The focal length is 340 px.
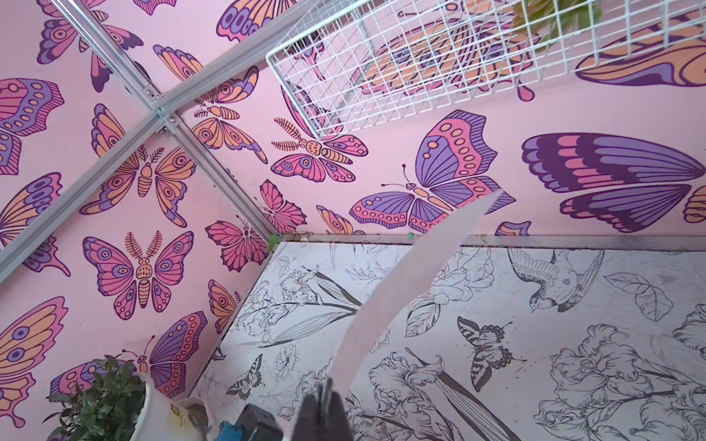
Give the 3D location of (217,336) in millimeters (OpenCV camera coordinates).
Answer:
(-339, 267, 803)

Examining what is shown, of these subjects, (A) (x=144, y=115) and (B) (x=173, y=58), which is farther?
(A) (x=144, y=115)

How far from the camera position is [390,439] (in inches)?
17.13

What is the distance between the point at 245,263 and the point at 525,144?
26.90 inches

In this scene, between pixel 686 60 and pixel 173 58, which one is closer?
pixel 686 60

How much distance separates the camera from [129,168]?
0.656 meters

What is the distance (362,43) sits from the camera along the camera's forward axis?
43.8 centimetres

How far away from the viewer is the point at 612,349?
0.398 meters

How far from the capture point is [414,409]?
446 mm

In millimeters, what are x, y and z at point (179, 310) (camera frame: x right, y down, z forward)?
(-396, 191, 726)

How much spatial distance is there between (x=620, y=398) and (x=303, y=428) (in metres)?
0.419

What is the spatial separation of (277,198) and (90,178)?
37.5cm

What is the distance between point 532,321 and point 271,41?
0.478 meters

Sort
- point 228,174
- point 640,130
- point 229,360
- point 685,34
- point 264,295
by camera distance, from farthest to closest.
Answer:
point 228,174 > point 264,295 > point 229,360 > point 640,130 > point 685,34

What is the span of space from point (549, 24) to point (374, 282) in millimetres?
453

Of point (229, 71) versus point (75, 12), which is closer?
point (229, 71)

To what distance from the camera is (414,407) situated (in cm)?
44.8

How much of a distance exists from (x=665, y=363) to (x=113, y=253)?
2.725ft

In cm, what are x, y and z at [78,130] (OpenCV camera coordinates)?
(-52.0, -15.9, 58.8)

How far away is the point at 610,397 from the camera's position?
0.372 meters

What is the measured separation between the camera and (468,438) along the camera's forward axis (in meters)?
0.401

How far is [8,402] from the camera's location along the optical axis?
49.6 cm

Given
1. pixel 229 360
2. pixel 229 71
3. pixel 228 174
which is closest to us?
pixel 229 71
